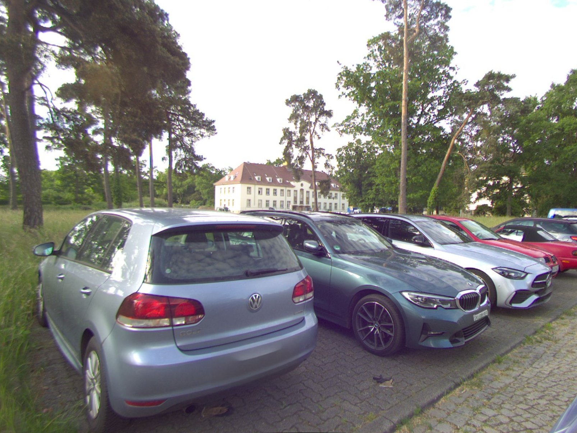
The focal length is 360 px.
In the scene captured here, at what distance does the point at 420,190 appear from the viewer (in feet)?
163

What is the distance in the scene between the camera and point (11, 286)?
5375 mm

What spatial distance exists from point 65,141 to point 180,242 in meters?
8.29

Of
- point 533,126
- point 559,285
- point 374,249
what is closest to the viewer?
point 374,249

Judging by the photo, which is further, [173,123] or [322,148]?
[322,148]

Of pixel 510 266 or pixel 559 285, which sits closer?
pixel 510 266

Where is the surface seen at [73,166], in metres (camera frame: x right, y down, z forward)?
(-5.18, -1.15, 8.92)

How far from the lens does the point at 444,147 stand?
51540mm

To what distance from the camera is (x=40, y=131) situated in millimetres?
9260

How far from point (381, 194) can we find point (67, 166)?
7108 cm

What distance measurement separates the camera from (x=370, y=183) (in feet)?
258

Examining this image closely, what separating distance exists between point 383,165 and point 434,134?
28.2 ft

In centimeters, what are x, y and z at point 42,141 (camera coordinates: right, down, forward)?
(-606, -179, 912)

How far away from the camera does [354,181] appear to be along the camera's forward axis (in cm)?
7768

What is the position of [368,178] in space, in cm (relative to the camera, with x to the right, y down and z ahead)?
(1721, -786, 7611)

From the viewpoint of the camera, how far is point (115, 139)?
728 centimetres

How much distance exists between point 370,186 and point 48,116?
71.6m

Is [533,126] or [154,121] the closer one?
[154,121]

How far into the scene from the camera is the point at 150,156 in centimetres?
3528

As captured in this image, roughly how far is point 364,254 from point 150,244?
2.69 m

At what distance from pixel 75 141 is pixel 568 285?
1214 cm

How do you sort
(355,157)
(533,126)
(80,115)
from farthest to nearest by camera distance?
(355,157)
(533,126)
(80,115)

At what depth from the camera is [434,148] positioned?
58053mm
